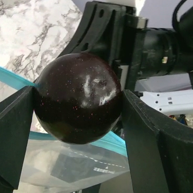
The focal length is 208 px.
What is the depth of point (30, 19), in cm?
53.9
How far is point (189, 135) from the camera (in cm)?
7.0
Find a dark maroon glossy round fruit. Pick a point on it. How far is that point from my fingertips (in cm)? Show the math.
Where the fingertips would meet: at (76, 94), depth ≈ 14.9 cm
Dark maroon glossy round fruit: at (79, 98), depth ≈ 12.4 cm
Forward = object depth − fingertip depth = 12.4 − 14.9 = -2.5 cm
Right of the fingertips ≈ 0.3 cm
Down from the fingertips ≈ -0.1 cm
Straight-line distance = √(forward² + right² + down²) = √((-2.5)² + 0.3² + (-0.1)²) = 2.5 cm
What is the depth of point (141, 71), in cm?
20.8
